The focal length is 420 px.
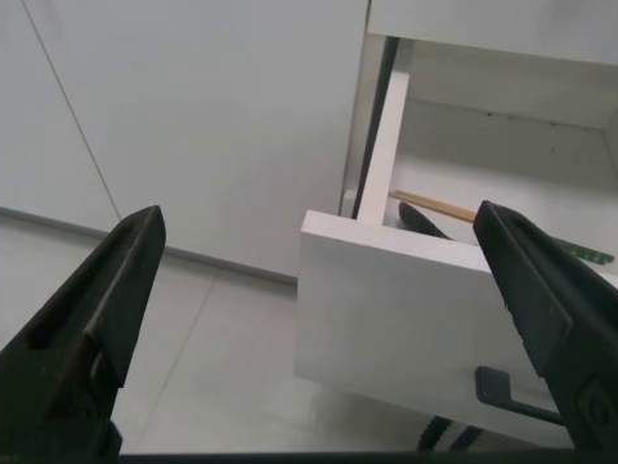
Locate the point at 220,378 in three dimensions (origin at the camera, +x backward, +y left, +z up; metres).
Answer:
(-0.625, 0.136, -0.223)

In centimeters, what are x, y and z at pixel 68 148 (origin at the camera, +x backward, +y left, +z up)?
(-56.9, 33.9, 11.7)

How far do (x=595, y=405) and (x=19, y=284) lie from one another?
87.2 cm

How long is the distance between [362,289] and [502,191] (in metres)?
0.33

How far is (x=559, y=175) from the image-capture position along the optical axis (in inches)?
20.55

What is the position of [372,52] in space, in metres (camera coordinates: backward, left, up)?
(-0.401, -0.059, 0.171)

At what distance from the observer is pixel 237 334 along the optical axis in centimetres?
66.9

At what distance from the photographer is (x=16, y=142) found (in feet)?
1.91

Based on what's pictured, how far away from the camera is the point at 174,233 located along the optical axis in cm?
65.7

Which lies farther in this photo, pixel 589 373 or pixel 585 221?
pixel 585 221

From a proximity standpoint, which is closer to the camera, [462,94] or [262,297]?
[462,94]

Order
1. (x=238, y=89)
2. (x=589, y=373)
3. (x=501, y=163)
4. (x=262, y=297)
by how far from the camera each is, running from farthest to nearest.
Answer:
(x=262, y=297)
(x=501, y=163)
(x=238, y=89)
(x=589, y=373)

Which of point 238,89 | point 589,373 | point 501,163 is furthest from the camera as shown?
point 501,163

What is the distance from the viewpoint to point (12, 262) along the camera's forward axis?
0.75 meters

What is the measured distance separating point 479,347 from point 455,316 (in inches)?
1.45

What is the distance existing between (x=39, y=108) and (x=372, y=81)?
16.93 inches

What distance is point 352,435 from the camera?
0.59 metres

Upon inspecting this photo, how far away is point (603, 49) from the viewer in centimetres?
34.8

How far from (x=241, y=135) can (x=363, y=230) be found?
0.31 m

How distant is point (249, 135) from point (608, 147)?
46.6 cm

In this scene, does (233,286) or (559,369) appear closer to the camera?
(559,369)

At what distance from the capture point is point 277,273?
712 millimetres

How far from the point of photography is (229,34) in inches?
15.94
